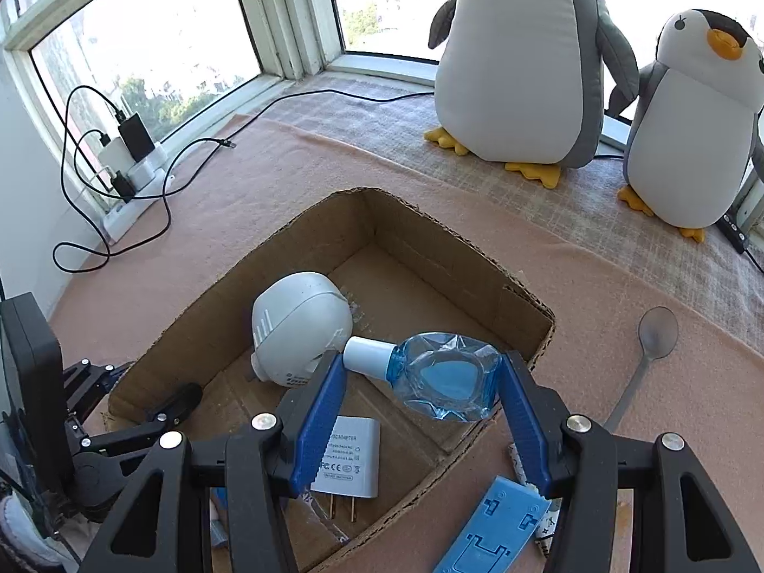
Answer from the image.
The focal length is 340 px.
The z-distance from the camera to the blue bottle at (x=441, y=374) is 4.1 inches.
The z-distance from the camera to the white charger at (x=346, y=458) is 6.2 inches.
The estimate for the length of the blue bottle at (x=441, y=374) is 2.1 inches.
